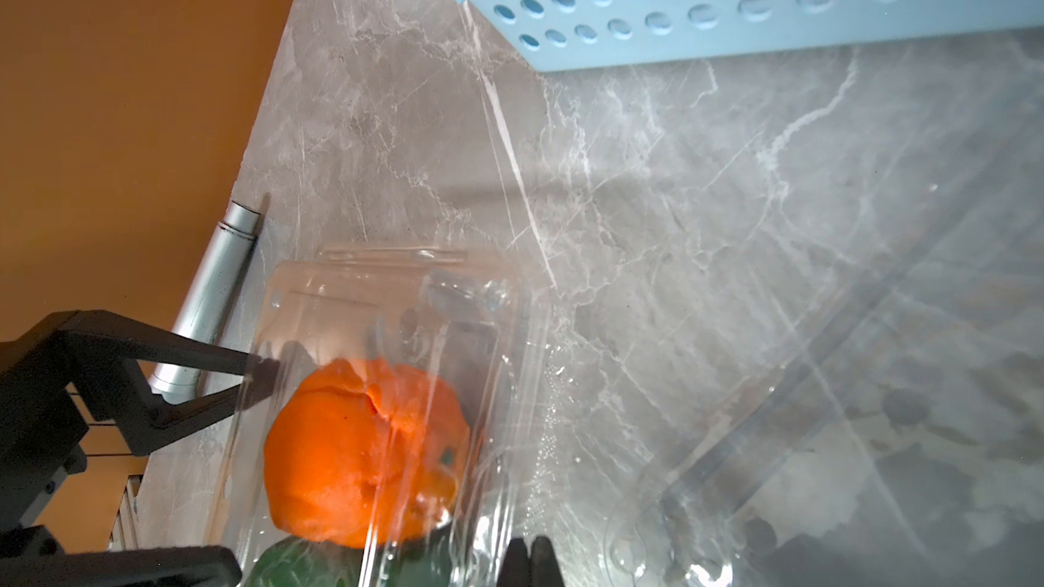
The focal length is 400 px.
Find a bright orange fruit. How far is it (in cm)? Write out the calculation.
Location: (367, 441)
Edges: (267, 436), (464, 469)
Apparent size = sqrt((464 - 267)**2 + (469 - 436)**2) = 200 px
Actual size ~ 8.0 cm
Distance from the camera = focal length * actual size / apparent size = 400 * 8.0 / 200 = 16.0 cm
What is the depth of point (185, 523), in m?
0.375
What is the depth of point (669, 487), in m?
0.127
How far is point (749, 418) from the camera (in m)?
0.117
